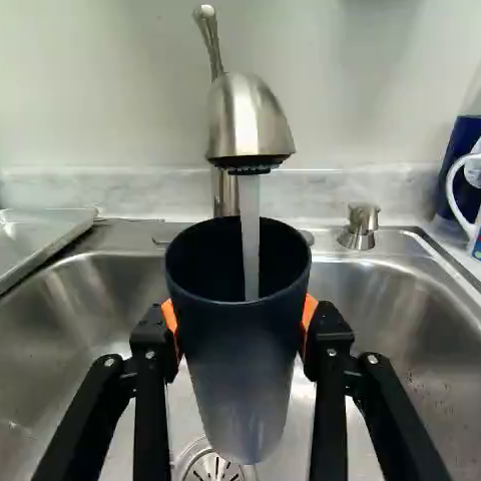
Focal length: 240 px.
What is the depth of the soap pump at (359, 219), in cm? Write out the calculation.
True size ≈ 6.7 cm
Opposite edges: (354, 248), (363, 202)
Size in the image = sqrt((363 - 354)^2 + (248 - 202)^2) = 47 px
Depth = focal length * true size / size in the image = 240 * 6.7 / 47 = 34.2 cm
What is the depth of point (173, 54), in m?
0.357
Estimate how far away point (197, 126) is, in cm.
40.7
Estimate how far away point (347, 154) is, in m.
0.407
